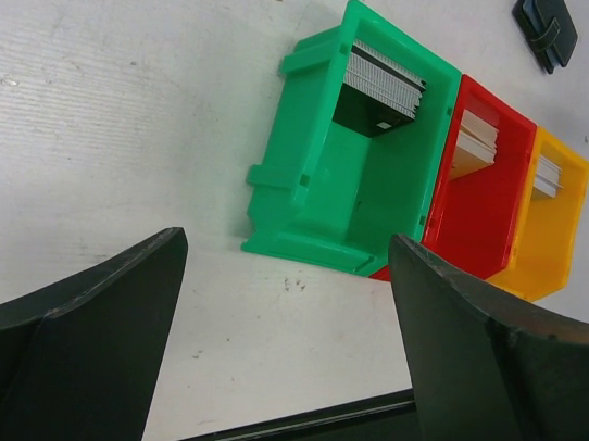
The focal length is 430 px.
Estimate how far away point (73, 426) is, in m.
0.080
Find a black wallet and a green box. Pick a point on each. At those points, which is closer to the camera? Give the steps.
Black wallet: pixel (539, 12), depth ≈ 48.8 cm
Green box: pixel (337, 189), depth ≈ 37.7 cm
Depths: 37.7 < 48.8
Answer: green box
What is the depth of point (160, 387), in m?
0.307
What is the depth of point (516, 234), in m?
0.393
